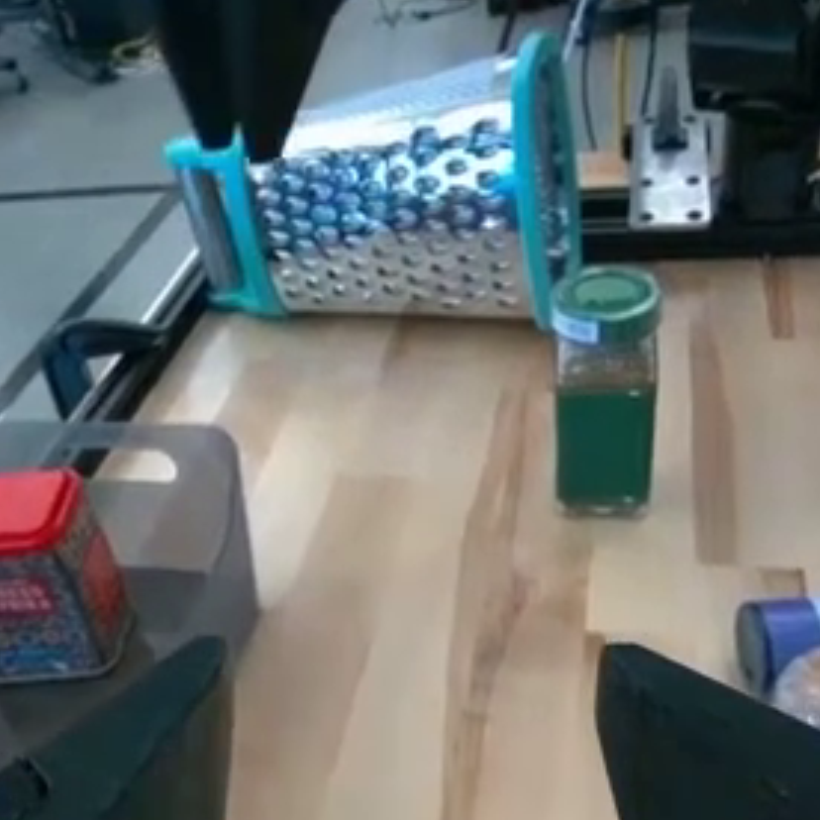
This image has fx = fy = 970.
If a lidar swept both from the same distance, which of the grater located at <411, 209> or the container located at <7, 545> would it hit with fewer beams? The container.
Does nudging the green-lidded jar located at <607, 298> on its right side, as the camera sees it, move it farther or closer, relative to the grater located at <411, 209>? Closer.
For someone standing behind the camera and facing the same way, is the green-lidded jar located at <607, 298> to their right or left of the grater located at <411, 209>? Right.
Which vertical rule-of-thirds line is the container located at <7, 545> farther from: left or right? Right.
